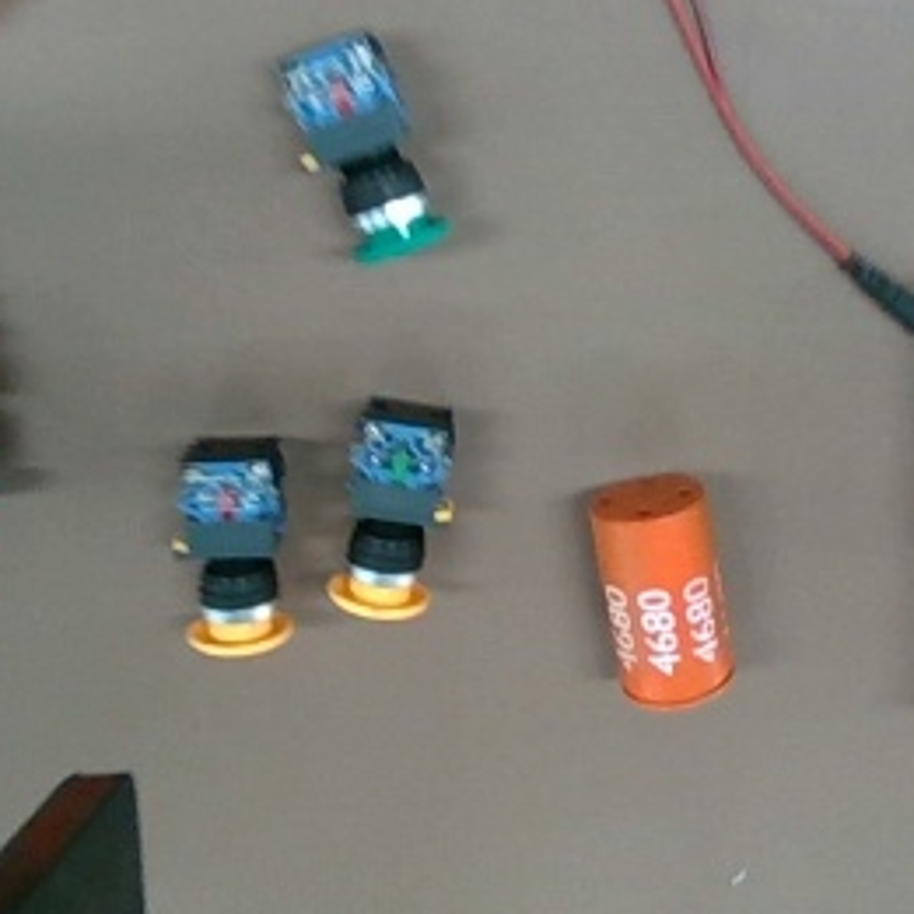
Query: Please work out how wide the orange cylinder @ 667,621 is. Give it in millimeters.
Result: Somewhere near 44 millimeters.
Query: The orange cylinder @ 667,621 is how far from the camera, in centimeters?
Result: It's about 50.9 centimeters away.
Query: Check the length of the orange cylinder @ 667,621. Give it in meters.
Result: Probably 0.087 meters.
